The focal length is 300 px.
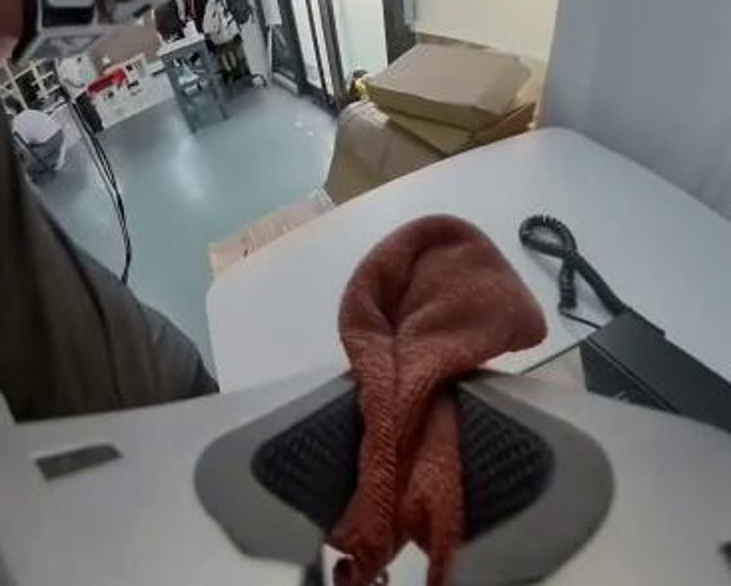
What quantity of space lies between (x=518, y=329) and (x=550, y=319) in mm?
169

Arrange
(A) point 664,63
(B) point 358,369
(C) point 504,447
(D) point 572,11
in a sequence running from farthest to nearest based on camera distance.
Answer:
(D) point 572,11 > (A) point 664,63 > (B) point 358,369 > (C) point 504,447

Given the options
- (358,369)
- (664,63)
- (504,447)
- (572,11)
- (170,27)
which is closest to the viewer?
(504,447)

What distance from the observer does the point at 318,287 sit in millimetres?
294

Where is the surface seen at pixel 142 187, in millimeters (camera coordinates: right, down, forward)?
(-1678, -691, 1904)

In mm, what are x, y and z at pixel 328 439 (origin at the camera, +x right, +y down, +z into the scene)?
(-11, 44, 92)

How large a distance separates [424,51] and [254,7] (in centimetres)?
308.4

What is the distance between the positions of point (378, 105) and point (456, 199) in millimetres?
333

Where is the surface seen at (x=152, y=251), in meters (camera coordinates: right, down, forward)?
(-1.173, -0.177, 1.500)

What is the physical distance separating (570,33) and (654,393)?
541mm

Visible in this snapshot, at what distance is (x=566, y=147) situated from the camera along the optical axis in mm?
363

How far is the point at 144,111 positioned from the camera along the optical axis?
299.4 cm

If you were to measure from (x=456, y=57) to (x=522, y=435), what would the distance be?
0.624 m

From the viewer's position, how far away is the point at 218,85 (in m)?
2.188

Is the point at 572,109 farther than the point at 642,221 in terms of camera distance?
Yes

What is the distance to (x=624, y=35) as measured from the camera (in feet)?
0.811

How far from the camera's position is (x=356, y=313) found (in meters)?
0.106

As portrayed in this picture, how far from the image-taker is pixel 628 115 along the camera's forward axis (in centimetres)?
32.7

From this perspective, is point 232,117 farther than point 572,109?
Yes

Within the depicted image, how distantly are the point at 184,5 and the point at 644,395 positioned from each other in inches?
159.69

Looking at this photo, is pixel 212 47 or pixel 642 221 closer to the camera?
pixel 642 221

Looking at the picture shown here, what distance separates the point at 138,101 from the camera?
9.583 ft

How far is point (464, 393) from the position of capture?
94mm
